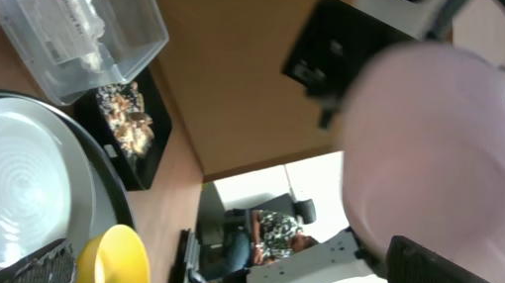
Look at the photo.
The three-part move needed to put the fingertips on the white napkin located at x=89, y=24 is 16.7 centimeters left, 3.1 centimeters up and 32.5 centimeters forward.
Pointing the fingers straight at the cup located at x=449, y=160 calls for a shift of 7.7 centimeters right and 1.6 centimeters up.
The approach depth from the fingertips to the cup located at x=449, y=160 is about 2.8 centimeters.
